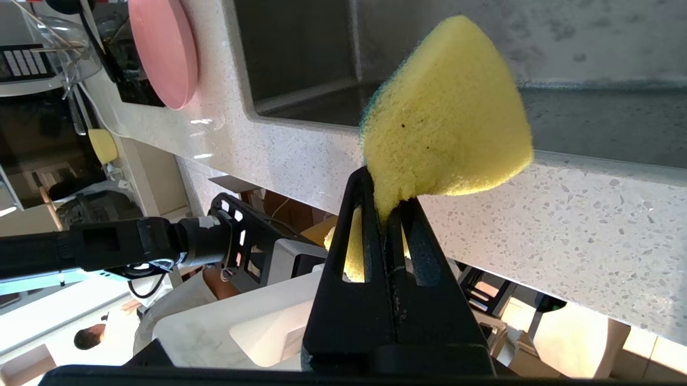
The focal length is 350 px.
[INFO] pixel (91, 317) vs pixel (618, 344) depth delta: 234 cm.
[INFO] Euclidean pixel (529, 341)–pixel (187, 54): 118 cm.
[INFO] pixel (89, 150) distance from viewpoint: 122 cm.
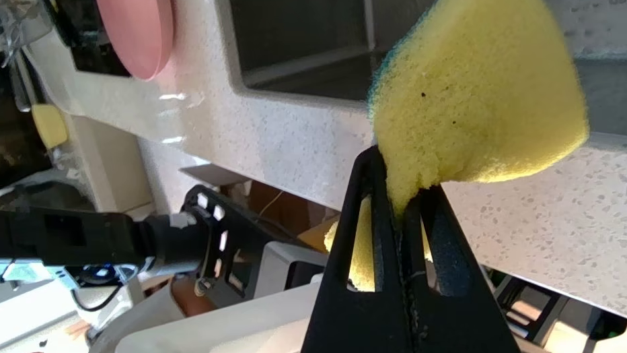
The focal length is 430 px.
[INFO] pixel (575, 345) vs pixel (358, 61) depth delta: 45 cm.
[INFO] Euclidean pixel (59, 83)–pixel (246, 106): 82 cm.
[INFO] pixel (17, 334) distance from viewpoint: 328 cm.
